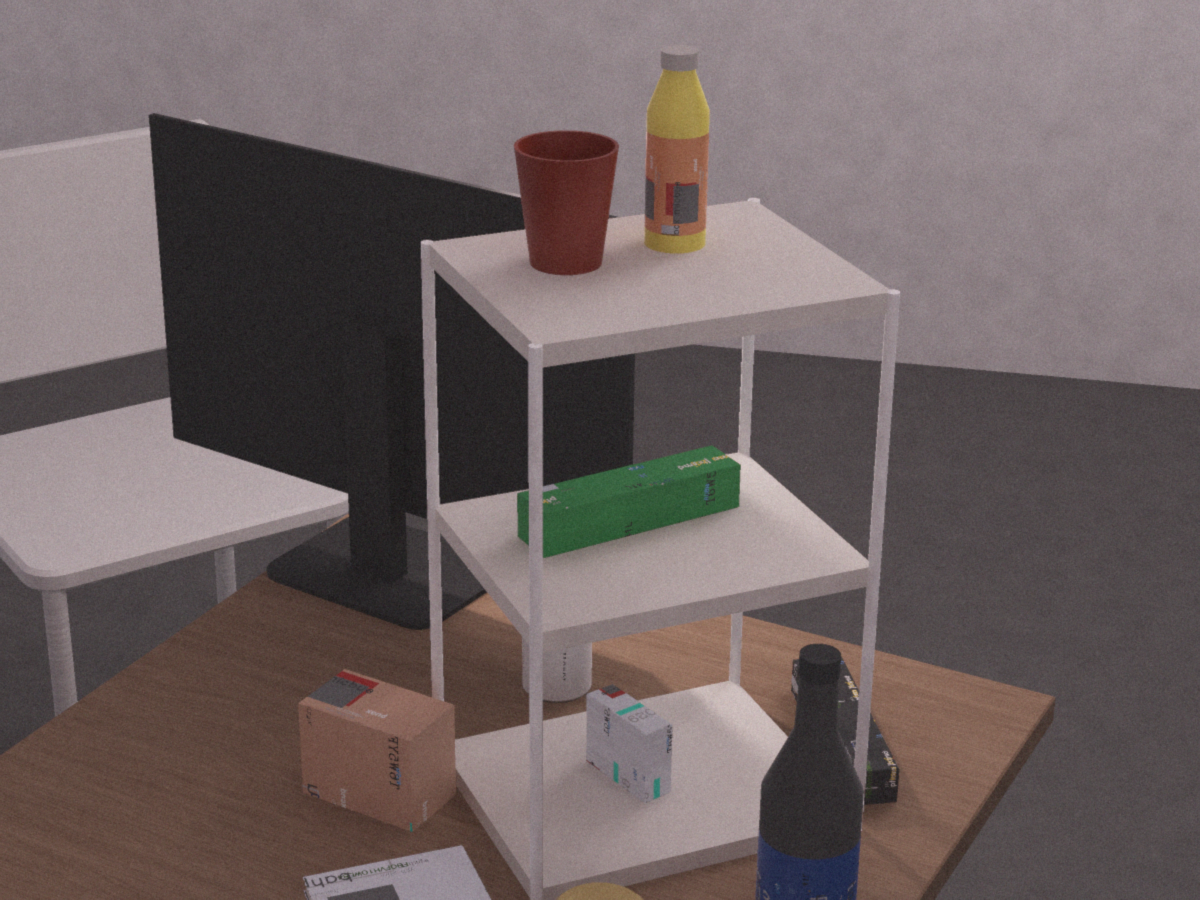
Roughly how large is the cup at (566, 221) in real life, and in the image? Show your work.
Actual size ≈ 11.9 cm
Edge pixels: (566, 130), (566, 274)
Size in pixels = 274 - 130 = 144 px
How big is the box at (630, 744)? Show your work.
Actual size ≈ 9.2 cm
Edge pixels: (587, 714), (670, 772)
Size in pixels = √((670 - 587)² + (772 - 714)²) = 101 px
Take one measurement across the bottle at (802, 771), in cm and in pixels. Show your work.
Actual size ≈ 6.5 cm
Edge pixels: (768, 770), (857, 775)
Size in pixels = √((857 - 768)² + (775 - 770)²) = 89 px
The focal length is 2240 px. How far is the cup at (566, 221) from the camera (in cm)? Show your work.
Distance from the camera = focal length · actual size / size in pixels = 2240 · 11.9 / 144 = 185.1 cm
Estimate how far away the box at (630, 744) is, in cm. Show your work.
Distance from the camera = focal length · actual size / size in pixels = 2240 · 9.2 / 101 = 204.0 cm
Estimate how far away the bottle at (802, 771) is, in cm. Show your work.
Distance from the camera = focal length · actual size / size in pixels = 2240 · 6.5 / 89 = 163.6 cm
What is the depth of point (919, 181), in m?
4.31
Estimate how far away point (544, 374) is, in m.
2.13
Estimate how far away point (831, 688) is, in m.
1.60
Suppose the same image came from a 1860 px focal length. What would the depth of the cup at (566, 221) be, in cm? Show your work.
Distance from the camera = focal length · actual size / size in pixels = 1860 · 11.9 / 144 = 153.7 cm
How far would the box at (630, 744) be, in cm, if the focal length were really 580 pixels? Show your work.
Distance from the camera = focal length · actual size / size in pixels = 580 · 9.2 / 101 = 52.8 cm
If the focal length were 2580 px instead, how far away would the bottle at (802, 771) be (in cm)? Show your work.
Distance from the camera = focal length · actual size / size in pixels = 2580 · 6.5 / 89 = 188.4 cm
